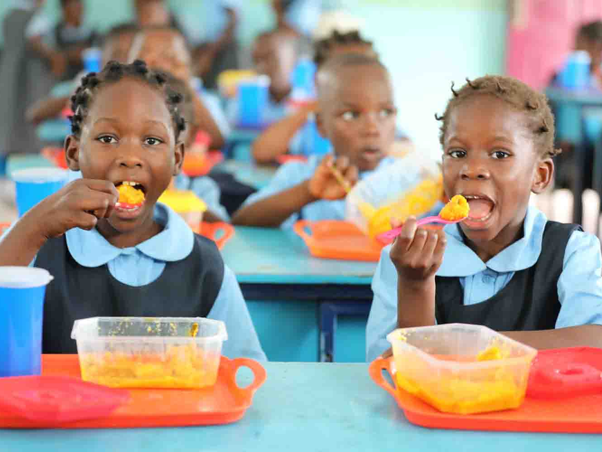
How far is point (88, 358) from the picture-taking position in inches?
47.2

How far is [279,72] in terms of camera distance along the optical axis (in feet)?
18.6

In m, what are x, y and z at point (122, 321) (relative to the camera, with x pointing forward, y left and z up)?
(1.29, 0.23, -0.12)

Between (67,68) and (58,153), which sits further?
(67,68)

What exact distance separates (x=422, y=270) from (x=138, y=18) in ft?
19.0

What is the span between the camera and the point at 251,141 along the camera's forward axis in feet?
14.8

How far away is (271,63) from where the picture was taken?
5.83m

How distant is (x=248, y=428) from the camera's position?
1.11 meters

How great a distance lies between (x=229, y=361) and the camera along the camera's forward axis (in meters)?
1.26

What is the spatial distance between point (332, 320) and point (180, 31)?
5049 millimetres

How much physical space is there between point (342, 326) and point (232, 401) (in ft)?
3.07

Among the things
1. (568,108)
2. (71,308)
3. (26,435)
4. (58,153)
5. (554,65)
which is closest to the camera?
(26,435)

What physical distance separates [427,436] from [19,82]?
6.24 m

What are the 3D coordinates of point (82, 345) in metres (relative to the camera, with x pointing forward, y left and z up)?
(1.20, 0.26, -0.14)

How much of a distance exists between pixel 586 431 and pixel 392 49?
6822mm

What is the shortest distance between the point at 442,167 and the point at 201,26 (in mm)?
5937

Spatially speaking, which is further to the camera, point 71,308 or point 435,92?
point 435,92

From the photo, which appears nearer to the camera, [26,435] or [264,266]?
[26,435]

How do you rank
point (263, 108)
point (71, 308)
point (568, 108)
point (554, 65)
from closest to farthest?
1. point (71, 308)
2. point (263, 108)
3. point (568, 108)
4. point (554, 65)

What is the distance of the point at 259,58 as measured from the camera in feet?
19.8

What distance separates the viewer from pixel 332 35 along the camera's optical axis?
3970 mm

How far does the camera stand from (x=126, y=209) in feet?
5.26

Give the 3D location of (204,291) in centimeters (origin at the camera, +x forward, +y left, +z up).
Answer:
(166, 16, -11)
